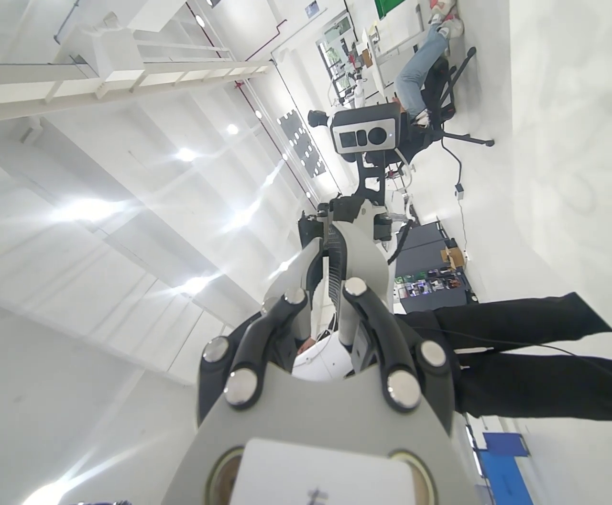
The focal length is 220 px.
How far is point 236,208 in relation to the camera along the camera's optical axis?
457.1cm

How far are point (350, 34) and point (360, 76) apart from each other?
376.0 cm

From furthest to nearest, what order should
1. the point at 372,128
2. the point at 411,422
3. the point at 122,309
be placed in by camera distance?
the point at 122,309
the point at 372,128
the point at 411,422

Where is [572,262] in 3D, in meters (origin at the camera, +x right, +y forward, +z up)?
(0.293, 0.251, -0.031)

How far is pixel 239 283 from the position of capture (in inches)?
166.80

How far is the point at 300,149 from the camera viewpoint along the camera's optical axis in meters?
6.151

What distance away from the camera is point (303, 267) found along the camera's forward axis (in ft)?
0.332

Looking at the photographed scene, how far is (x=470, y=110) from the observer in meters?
1.957

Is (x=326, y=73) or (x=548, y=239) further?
(x=326, y=73)

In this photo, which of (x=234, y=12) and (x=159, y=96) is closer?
(x=159, y=96)

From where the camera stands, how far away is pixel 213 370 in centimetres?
6.6

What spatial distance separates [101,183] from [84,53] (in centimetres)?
170.0

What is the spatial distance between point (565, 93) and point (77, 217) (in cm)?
447.0

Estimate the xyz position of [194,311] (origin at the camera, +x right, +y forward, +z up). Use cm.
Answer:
(-220.9, 361.3, -127.3)

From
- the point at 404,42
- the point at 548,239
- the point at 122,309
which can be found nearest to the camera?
the point at 548,239

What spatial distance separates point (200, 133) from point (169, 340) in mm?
3918

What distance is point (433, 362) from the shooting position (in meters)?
0.065

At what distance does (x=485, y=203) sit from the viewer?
2.322 meters

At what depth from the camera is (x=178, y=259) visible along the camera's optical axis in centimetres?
367.1

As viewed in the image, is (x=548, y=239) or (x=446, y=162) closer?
(x=548, y=239)

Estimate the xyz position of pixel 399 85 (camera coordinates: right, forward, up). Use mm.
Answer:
(640, 1813, 1280)

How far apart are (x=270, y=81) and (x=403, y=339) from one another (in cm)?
701.6

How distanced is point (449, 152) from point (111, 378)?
5.221 m
